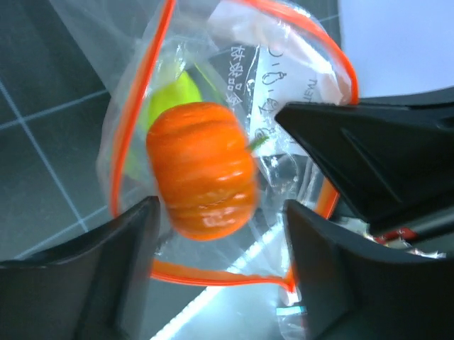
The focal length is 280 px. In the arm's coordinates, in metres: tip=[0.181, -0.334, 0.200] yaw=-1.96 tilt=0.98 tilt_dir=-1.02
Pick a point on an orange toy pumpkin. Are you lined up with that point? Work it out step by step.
Orange toy pumpkin: pixel (202, 170)
Going straight down, the gripper lands at: (103, 169)
Gap right in the image ≈ -0.007 m (measured in the arm's xy plane; from this camera angle, the point appears right of the landing spot)
Gap up in the image ≈ 0.019 m
Image right, in the arm's axes = (cos(yaw), sin(yaw)) = (cos(-1.96), sin(-1.96)) = (-0.379, -0.925)
Image up, in the arm's axes = (-sin(yaw), cos(yaw)) = (0.925, -0.379)
Move = gap right * image right + gap up * image up = -0.007 * (-0.379, -0.925) + 0.019 * (0.925, -0.379) = (0.020, -0.001) m
Goal = tip + move = (0.181, -0.334) + (0.020, -0.001) = (0.201, -0.335) m
Distance to move = sqrt(0.020^2 + (-0.001)^2) = 0.02002 m
Lined up (within 0.02 m)? 0.02002 >= 0.02, so no
